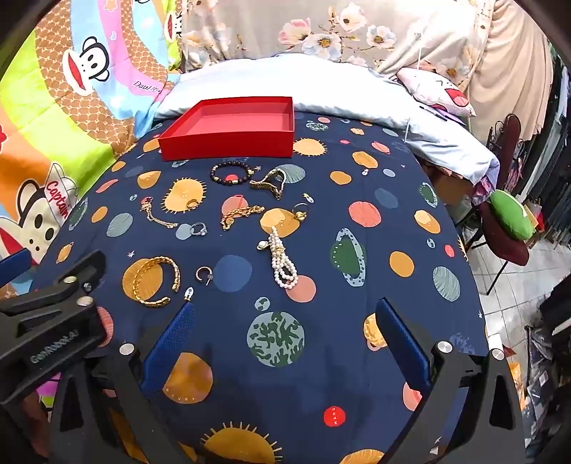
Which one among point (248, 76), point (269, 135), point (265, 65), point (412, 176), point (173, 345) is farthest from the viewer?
point (265, 65)

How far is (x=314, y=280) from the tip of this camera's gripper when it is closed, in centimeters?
9.4

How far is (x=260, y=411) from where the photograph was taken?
0.14 metres

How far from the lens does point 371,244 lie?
0.826 ft

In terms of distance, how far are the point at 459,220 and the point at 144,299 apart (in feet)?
6.00

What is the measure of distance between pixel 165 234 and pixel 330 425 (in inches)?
10.64

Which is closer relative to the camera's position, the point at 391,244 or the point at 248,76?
the point at 391,244

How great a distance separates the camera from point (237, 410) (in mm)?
138

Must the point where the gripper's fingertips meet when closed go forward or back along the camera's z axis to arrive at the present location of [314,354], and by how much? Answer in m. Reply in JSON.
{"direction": "forward", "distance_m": 0.044}

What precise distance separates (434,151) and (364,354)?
622 mm

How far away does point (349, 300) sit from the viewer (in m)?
0.21

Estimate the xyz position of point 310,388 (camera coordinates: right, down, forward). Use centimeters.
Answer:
(2.0, 12.4, 15.4)

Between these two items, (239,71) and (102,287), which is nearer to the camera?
(102,287)

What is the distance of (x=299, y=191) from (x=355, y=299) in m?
0.17

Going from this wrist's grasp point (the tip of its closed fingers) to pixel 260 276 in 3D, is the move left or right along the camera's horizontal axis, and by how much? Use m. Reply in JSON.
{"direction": "left", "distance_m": 0.028}

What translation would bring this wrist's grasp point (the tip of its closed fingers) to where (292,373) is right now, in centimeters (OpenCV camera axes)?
(0.4, 7.6, 3.3)

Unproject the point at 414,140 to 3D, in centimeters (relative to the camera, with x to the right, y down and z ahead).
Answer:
(37.1, -29.2, 52.1)

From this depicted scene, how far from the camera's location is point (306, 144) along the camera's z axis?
1.294ft

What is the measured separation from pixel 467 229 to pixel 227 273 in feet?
5.99

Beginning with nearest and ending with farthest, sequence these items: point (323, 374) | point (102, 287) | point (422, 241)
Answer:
1. point (323, 374)
2. point (102, 287)
3. point (422, 241)

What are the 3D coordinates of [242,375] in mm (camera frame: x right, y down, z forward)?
(-38, 113, 158)

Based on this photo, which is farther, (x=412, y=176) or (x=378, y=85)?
(x=378, y=85)

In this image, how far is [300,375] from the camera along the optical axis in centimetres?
16.1

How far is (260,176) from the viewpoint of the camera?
12.64 inches

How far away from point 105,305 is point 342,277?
0.27 m

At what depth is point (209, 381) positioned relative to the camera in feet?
0.50

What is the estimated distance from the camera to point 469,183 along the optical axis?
0.58m
